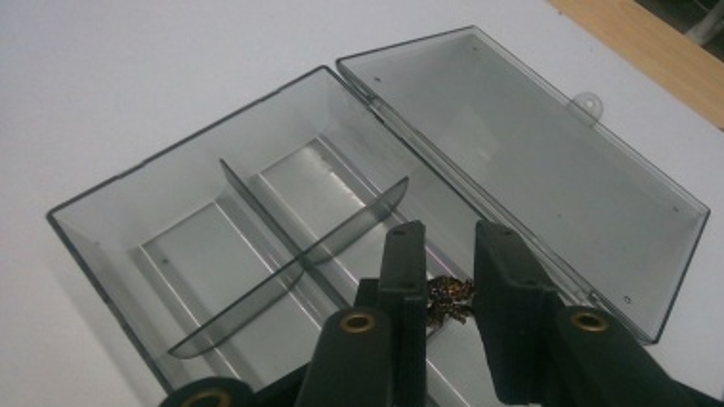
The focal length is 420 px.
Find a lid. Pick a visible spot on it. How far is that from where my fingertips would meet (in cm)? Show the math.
Where the fingertips would meet: pixel (437, 253), depth ≈ 11.2 cm
Lid: pixel (537, 165), depth ≈ 23.5 cm
Forward = object depth − fingertip depth = 23.5 − 11.2 = 12.3 cm
Right of the fingertips ≈ 6.7 cm
Down from the fingertips ≈ -4.3 cm
Distance = √(forward² + right² + down²) = √(12.3² + 6.7² + (-4.3)²) = 14.7 cm
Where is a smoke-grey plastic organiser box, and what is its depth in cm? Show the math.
Location: (224, 241)
Opposite edges: (63, 242), (660, 172)
Span in pixels = √((660 − 63)² + (242 − 172)²) = 601 px
Physical span ≈ 28.7 cm
Depth = focal length × physical span ÷ span in pixels = 420 × 28.7 ÷ 601 = 20.1 cm
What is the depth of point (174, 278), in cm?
18.4
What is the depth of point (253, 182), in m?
0.208
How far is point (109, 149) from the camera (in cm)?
20.9
